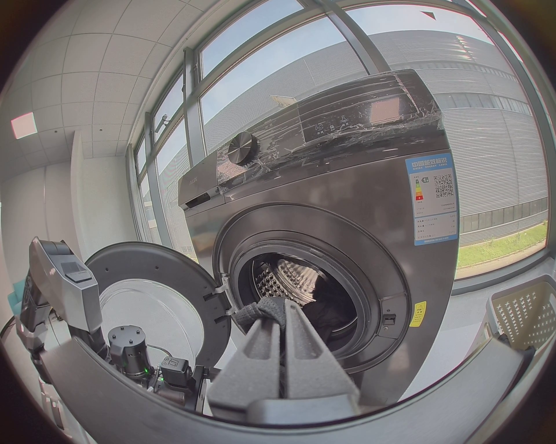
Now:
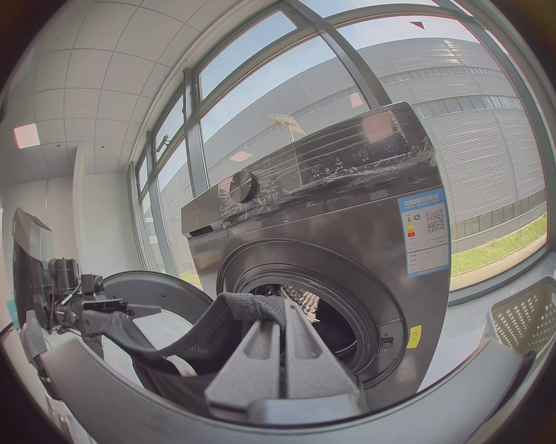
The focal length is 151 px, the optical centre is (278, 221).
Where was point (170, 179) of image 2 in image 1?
[169, 162]
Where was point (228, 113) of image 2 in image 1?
[230, 91]
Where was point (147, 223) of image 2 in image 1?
[146, 207]
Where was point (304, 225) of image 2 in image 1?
[306, 186]
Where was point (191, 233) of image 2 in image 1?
[188, 204]
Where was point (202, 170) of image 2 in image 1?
[202, 152]
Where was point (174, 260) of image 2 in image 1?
[173, 244]
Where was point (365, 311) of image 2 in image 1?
[367, 283]
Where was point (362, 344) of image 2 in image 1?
[363, 320]
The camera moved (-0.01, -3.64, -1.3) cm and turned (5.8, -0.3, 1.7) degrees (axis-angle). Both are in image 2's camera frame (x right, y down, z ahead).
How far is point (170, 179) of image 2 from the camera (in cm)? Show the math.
Same point in image 1: (169, 162)
Lens distortion: too large to triangulate
Depth by eye: about 178.9 cm
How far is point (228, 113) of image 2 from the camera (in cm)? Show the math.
Same point in image 1: (230, 91)
Lens distortion: too large to triangulate
Depth by eye: about 116.1 cm
